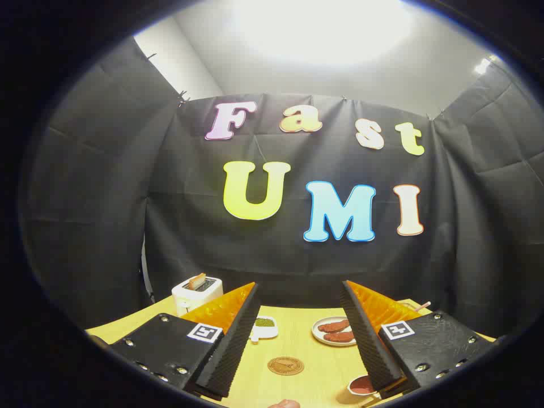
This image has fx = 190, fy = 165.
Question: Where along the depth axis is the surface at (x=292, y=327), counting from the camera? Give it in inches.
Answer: 19.4 inches

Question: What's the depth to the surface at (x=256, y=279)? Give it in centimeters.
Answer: 74.5 centimeters

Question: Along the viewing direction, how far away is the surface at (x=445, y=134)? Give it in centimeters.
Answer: 72.7 centimeters

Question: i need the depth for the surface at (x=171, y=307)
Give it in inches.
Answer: 20.8 inches

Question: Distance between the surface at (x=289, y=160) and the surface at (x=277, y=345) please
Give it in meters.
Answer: 0.844 meters

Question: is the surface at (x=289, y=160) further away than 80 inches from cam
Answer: no

